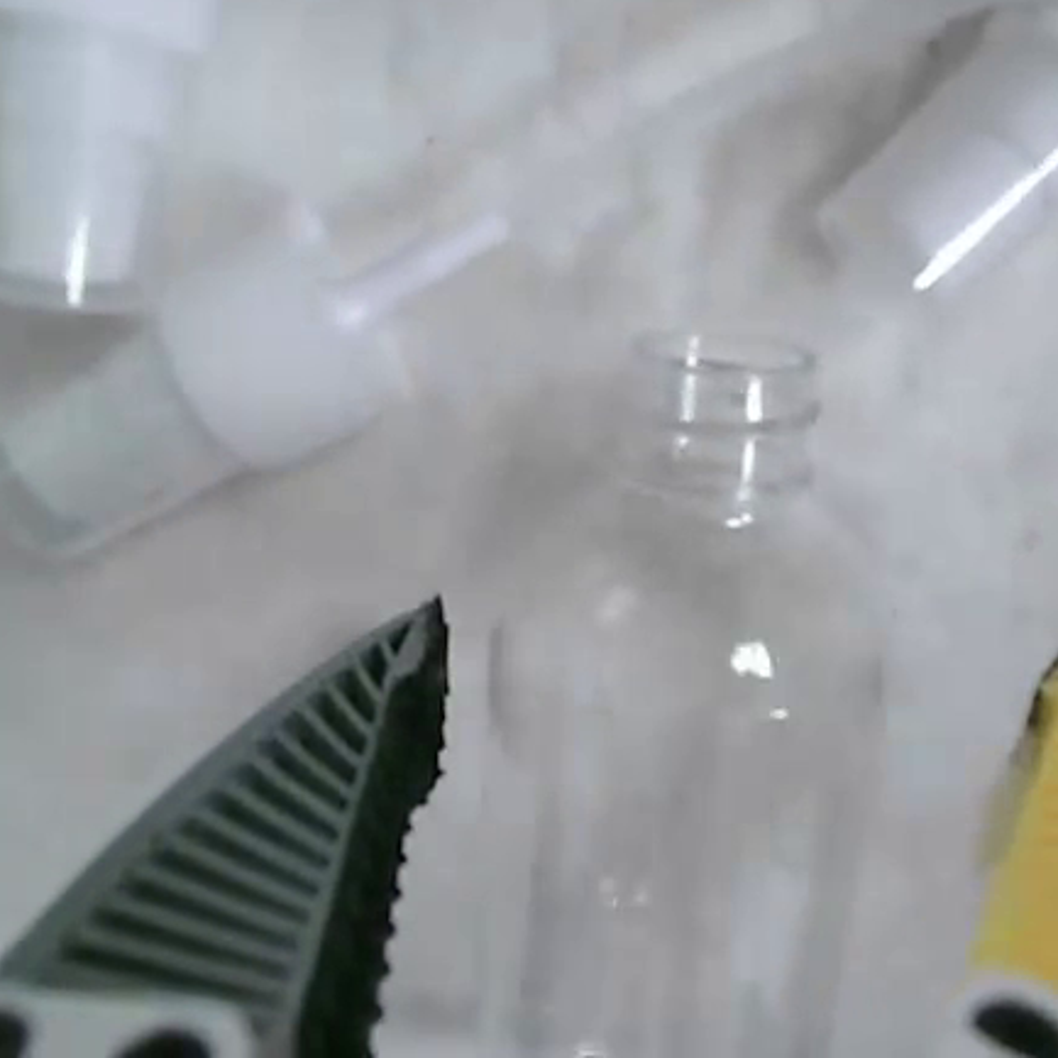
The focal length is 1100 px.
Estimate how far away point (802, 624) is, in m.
0.14
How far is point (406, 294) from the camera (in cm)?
12.7
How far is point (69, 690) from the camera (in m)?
0.14
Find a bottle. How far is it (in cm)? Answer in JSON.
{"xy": [685, 690], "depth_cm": 14.4}
